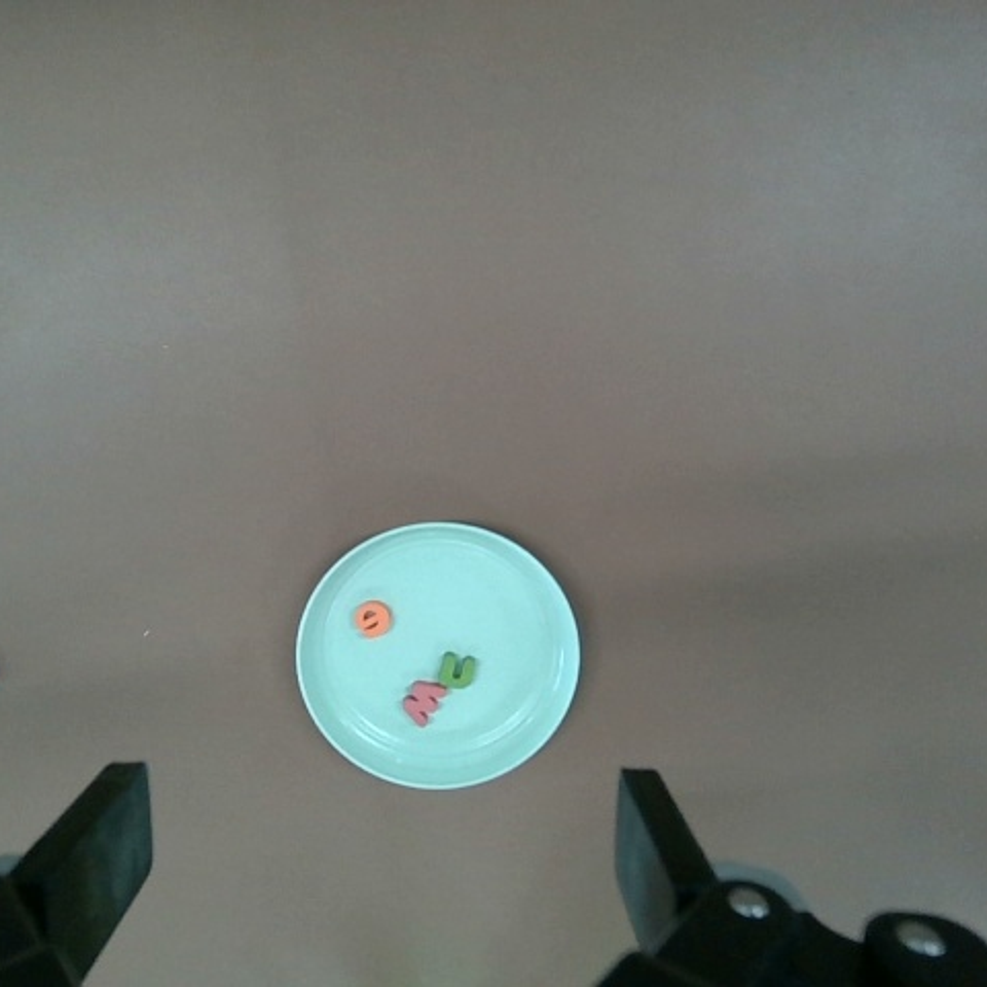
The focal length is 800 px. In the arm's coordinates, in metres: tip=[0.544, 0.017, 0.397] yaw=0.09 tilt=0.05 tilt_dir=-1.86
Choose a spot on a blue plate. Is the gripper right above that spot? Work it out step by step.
Blue plate: pixel (463, 591)
Where the gripper would land: (432, 489)
Error right in the image: about 0.022 m
Error up in the image: about -0.073 m
Image right, in the arm's axes = (cos(yaw), sin(yaw)) = (cos(0.09), sin(0.09)) = (0.996, 0.090)
Image up, in the arm's axes = (-sin(yaw), cos(yaw)) = (-0.090, 0.996)
Move = error right * image right + error up * image up = 0.022 * (0.996, 0.090) + (-0.073) * (-0.090, 0.996) = (0.028, -0.071) m
New position = tip + move = (0.544, 0.017) + (0.028, -0.071) = (0.572, -0.054) m
Distance to move = sqrt(0.028^2 + (-0.071)^2) = 0.076 m
Lined up (within 0.02 m)? 0.076 >= 0.02, so no
